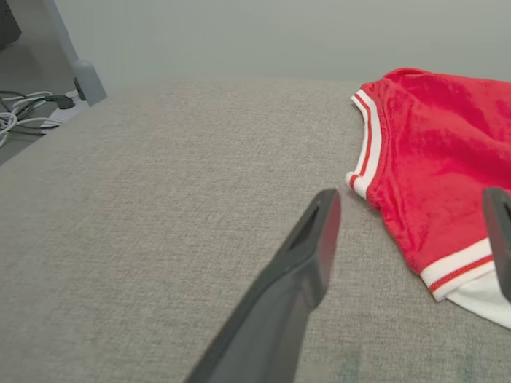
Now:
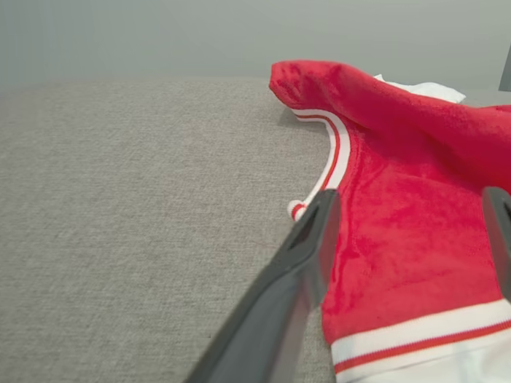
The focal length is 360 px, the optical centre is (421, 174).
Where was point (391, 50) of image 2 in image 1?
[465, 56]
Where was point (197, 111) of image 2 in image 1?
[307, 111]
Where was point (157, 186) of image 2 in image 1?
[286, 179]
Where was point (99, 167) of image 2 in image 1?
[232, 158]
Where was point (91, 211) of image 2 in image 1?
[233, 198]
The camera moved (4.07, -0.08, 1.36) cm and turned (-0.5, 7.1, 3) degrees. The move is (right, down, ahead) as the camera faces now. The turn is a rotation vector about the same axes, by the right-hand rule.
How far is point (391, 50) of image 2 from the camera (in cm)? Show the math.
Match in image 1: (465, 56)
Lens distortion: small
Without the rotation = (465, 56) rotated by (0.5, -7.1, -3) degrees = (414, 52)
Parallax in x = 414 - 391 = 23 px
Pixels from centre = 414 - 421 = -7 px
Depth = (focal length × move right - pixels from centre × move ahead) / parallax = (360 × 4.07 - (-7) × 1.36) / 23 = (1465.2 - (-9.52)) / 23 = 1474.72 / 23 = 64.1 cm
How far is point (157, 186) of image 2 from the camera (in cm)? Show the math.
Match in image 1: (286, 179)
Lens distortion: too large to triangulate
Estimated depth ≈ 21.4 cm
